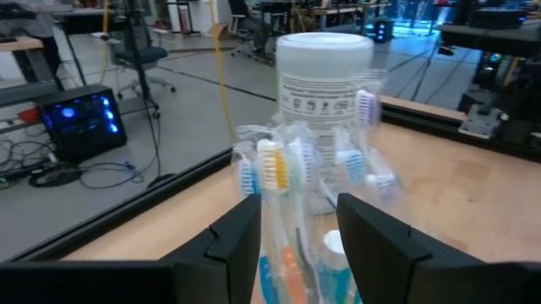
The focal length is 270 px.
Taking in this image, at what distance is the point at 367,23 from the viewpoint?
4712 mm

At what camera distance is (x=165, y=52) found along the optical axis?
3101 mm

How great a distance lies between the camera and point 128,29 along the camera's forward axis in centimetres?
232.8

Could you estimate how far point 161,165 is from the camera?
200.8cm

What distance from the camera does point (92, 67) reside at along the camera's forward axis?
320.1 centimetres

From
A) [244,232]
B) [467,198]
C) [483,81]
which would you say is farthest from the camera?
[483,81]

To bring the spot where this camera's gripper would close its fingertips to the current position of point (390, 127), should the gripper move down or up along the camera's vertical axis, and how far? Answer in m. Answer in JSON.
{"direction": "up", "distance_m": 0.076}

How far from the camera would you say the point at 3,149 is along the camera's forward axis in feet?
6.907

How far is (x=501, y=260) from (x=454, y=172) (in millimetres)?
171

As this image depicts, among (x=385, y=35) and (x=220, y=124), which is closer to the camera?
(x=220, y=124)

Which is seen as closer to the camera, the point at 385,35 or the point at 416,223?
the point at 416,223

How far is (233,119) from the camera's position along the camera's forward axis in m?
2.680

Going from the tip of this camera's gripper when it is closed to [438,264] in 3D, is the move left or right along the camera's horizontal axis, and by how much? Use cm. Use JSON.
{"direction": "right", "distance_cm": 2.3}

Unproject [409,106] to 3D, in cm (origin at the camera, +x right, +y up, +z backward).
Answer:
(33.1, 11.6, -66.0)

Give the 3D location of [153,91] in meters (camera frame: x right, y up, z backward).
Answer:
(-1.507, 0.797, -3.442)

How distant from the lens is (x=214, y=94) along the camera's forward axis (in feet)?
10.913

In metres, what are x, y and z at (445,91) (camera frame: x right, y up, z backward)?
(1.997, 0.728, -3.133)

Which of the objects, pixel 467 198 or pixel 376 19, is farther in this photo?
pixel 376 19

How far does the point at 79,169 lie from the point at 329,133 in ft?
7.148

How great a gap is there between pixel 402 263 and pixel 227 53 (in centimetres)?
543.9

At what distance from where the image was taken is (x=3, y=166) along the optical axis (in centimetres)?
194.9

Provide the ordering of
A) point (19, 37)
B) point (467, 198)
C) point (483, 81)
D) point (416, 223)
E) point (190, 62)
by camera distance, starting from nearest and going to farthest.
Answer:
1. point (416, 223)
2. point (467, 198)
3. point (19, 37)
4. point (483, 81)
5. point (190, 62)

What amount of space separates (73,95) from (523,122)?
240.9 centimetres

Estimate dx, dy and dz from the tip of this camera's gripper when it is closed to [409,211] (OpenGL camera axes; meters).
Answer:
(0.169, -0.056, -0.248)

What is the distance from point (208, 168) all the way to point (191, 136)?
81.12 inches

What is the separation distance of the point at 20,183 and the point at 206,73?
2.819m

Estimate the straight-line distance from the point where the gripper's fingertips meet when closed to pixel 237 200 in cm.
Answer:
28.1
